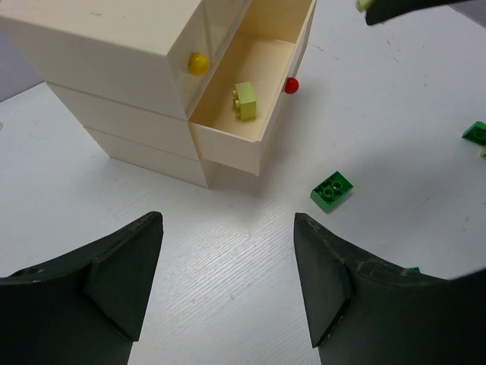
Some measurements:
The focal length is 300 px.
Query: Which of the gripper's sides, left or right, faces away from the green brick near x=335, y=188 from the wrist camera's view?
Result: Left.
Query: A caption banner slides in from one edge of the photo. From which edge, bottom or top, must it come to cover the yellow knob near x=198, y=62 before the green brick near x=335, y=188?
Result: Top.
Query: Would shoving the green brick near x=335, y=188 rightward bring it closer to the middle of the picture?
Result: No.
Query: If the true camera distance of the green brick near x=335, y=188 were mistakenly recorded as the distance of the yellow knob near x=198, y=62, would the recorded value for the yellow knob near x=198, y=62 be too high or too low?
Result: Too high.
Query: Someone who gets it wrong says the red knob near x=292, y=84 is on which side of the gripper in the camera view, left or right?
Result: Left.
